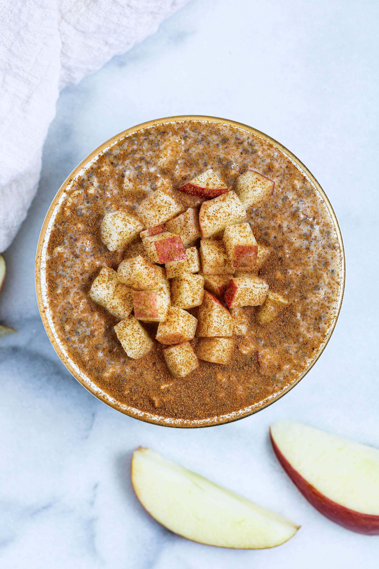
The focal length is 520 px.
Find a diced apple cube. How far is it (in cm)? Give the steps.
Pixel: (111, 293)
Edge pixels: (98, 275), (128, 316)
Apparent span = √((128 - 98)² + (316 - 275)²) = 51 px
Physical span ≈ 1.9 cm
Distance from the camera = focal length · physical span / apparent span = 520 · 1.9 / 51 = 19.4 cm
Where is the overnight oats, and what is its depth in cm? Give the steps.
Pixel: (193, 272)
Edge pixels: (177, 122), (207, 417)
Apparent span = √((207 - 177)² + (417 - 122)²) = 297 px
Physical span ≈ 11.3 cm
Distance from the camera = focal length · physical span / apparent span = 520 · 11.3 / 297 = 19.8 cm
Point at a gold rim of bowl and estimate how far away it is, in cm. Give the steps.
Pixel: (61, 347)
Edge pixels: (131, 415), (217, 117)
Apparent span = √((217 - 131)² + (415 - 117)²) = 310 px
Physical span ≈ 11.9 cm
Distance from the camera = focal length · physical span / apparent span = 520 · 11.9 / 310 = 20.0 cm
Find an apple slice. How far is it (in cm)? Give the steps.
Pixel: (204, 507)
Edge pixels: (131, 473), (283, 542)
Apparent span = √((283 - 131)² + (542 - 473)²) = 167 px
Physical span ≈ 7.6 cm
Distance from the camera = focal length · physical span / apparent span = 520 · 7.6 / 167 = 23.7 cm
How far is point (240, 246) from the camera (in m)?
0.189
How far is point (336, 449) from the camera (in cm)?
24.6
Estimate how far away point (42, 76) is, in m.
0.217
